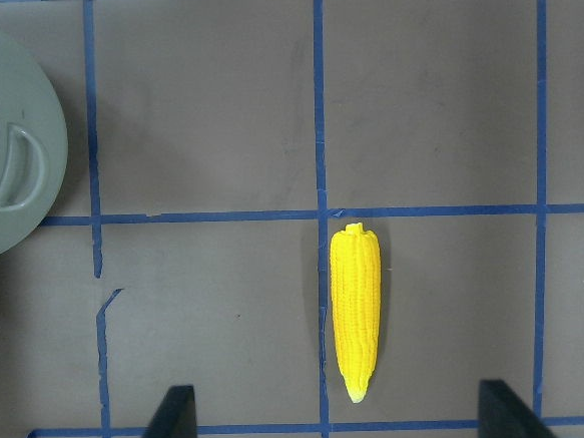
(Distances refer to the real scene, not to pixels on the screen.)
Now find how far the spot at pixel [281, 345] is from the spot at pixel [485, 106]. Reply in plain English.
It comes to 13.2 inches.
Estimate how far the spot at pixel [391, 87] lies from the spot at pixel [6, 264] in the physical scene. Reply in plain English.
That's roughly 17.9 inches.
Depth to the spot at pixel [6, 264], please. Reply in plain English.
Roughly 19.9 inches.
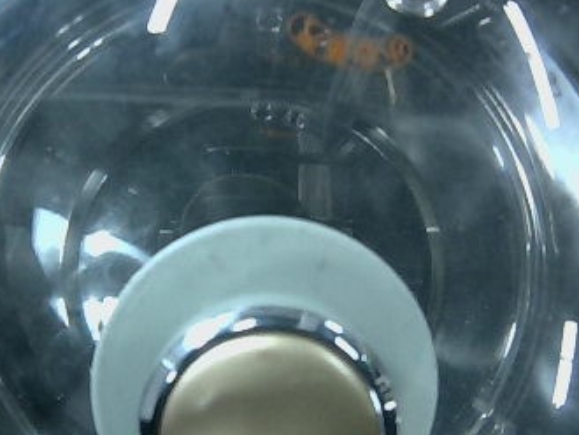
Now find how far the spot at pixel [334, 407] is from the spot at pixel [11, 379]. Reply in plain English.
It comes to 6.5 inches.
Estimate how far the spot at pixel [250, 397] lies from the spot at pixel [197, 251] in the physical scene. Reply in plain English.
That's roughly 1.3 inches.
Depth to the spot at pixel [223, 323], please. Reply in plain English.
Roughly 5.3 inches.
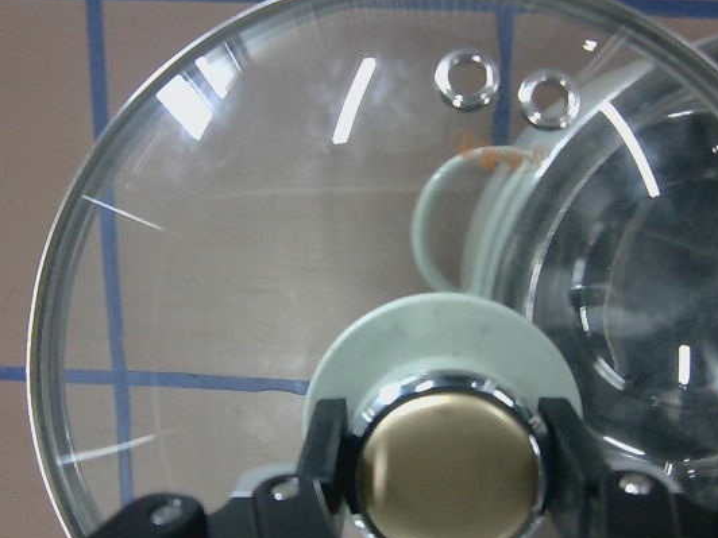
Now find how far the spot at pixel [19, 239] is from the spot at pixel [325, 281]. Reply in plain English.
It comes to 7.7 inches.
Estimate how far the spot at pixel [196, 266] lies from the spot at pixel [64, 112] in the physical scene. Reply in plain English.
That's roughly 4.7 inches.
Depth to the spot at pixel [196, 266], please. Reply in plain English.
Roughly 15.9 inches.
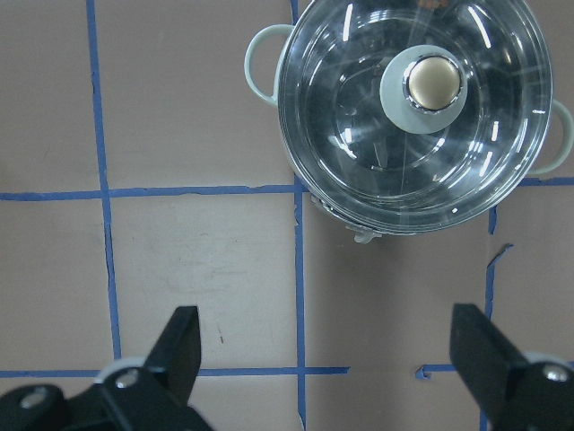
Now find how far the spot at pixel [413, 319] is from the spot at pixel [97, 383]. Reply in plain English.
It comes to 19.1 inches.
Estimate how far the spot at pixel [297, 288] lies from the spot at pixel [82, 44] in the physical scene. Reply in plain English.
That's roughly 15.3 inches.
Depth to the spot at pixel [500, 166], please. Reply in plain English.
Roughly 15.1 inches.
